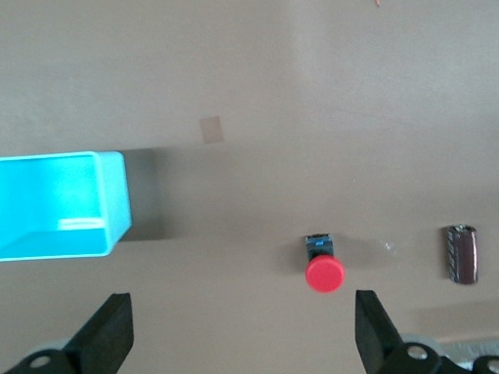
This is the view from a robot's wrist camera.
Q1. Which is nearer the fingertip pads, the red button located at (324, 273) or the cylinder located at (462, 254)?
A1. red button

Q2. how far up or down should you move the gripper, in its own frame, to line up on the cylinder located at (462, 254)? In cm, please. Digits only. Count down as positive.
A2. 7.1

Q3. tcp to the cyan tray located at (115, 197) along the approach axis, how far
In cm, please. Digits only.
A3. 24.8

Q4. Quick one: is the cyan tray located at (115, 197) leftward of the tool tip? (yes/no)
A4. yes

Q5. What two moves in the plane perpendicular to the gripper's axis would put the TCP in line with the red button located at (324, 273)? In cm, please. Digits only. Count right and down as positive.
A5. [6.5, 7.2]

